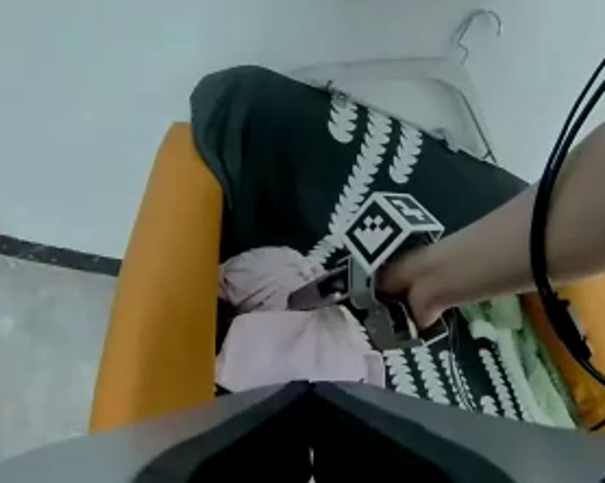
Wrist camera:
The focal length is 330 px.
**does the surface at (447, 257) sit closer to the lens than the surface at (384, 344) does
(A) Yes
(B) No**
(A)

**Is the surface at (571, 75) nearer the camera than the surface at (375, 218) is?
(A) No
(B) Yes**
(A)

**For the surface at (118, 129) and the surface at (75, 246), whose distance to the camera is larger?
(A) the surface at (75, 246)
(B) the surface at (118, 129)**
(A)

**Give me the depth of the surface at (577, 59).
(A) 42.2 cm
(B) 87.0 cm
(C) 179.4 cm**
(A)

